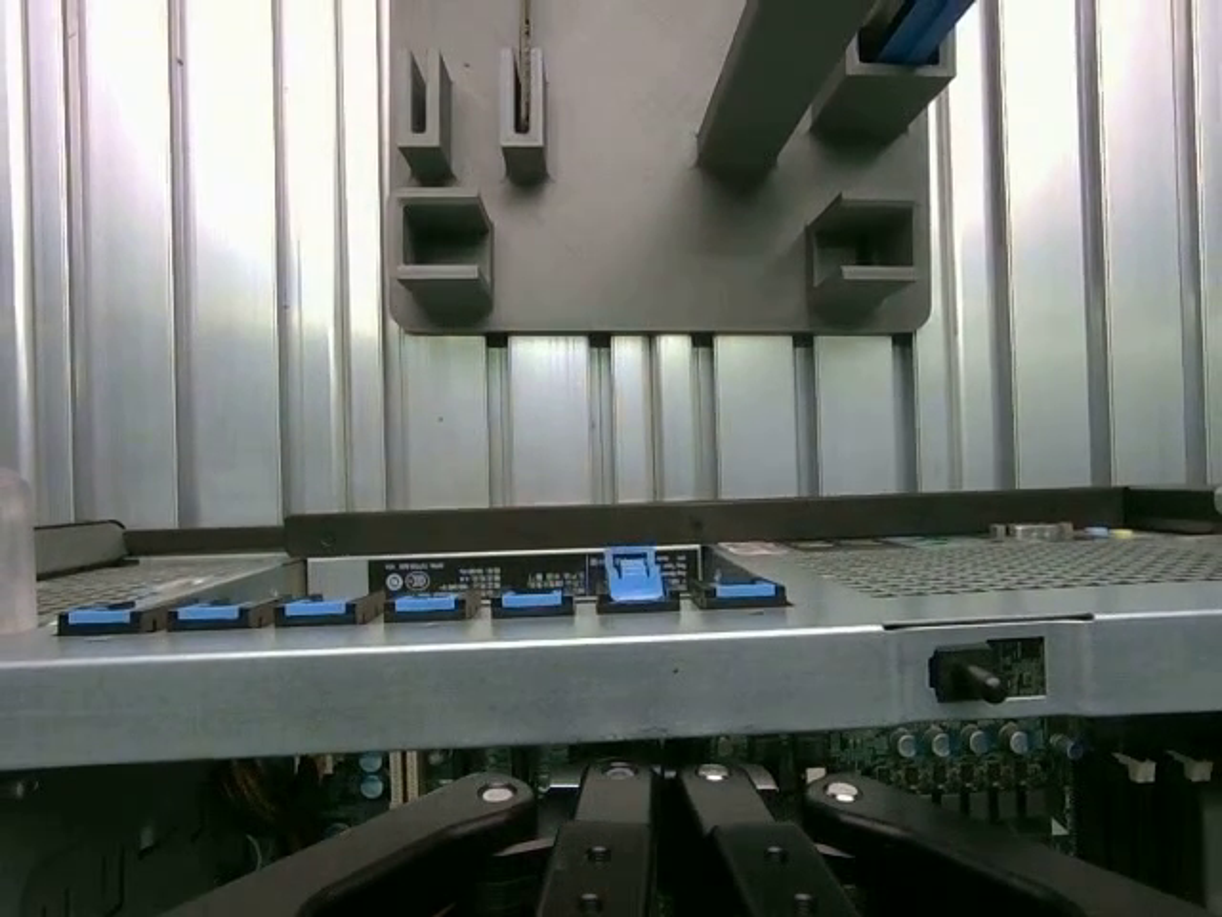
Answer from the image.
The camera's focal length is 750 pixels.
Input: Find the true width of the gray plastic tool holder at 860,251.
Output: 39 mm.
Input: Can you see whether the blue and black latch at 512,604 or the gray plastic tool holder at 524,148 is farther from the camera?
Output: The gray plastic tool holder.
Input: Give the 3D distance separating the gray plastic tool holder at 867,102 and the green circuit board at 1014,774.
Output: 250 mm.
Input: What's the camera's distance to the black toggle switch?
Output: 122 mm.
